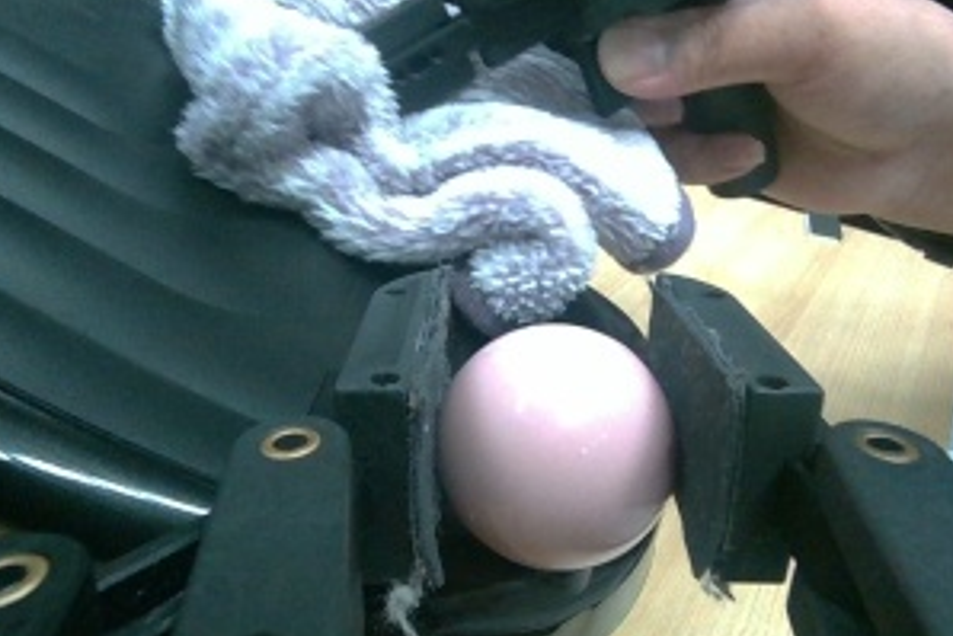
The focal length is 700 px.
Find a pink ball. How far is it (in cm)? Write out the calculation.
Position in the image: (558, 449)
Edges: (556, 324), (556, 570)
Span in the image = 570 - 324 = 246 px
Physical span ≈ 3.2 cm
Depth = focal length · physical span / span in the image = 700 · 3.2 / 246 = 9.1 cm
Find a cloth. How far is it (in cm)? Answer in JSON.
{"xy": [446, 167], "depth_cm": 16.3}
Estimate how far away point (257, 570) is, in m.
0.054
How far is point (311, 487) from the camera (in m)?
0.064
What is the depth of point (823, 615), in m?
0.065
